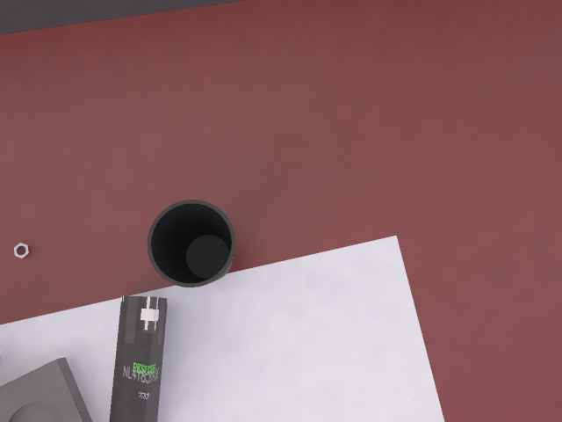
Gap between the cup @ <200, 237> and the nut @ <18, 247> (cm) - 14cm
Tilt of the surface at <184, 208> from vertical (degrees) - 6 deg
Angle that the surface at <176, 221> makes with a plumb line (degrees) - 5 deg
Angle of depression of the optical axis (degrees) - 80 deg
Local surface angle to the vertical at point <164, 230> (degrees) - 5 deg
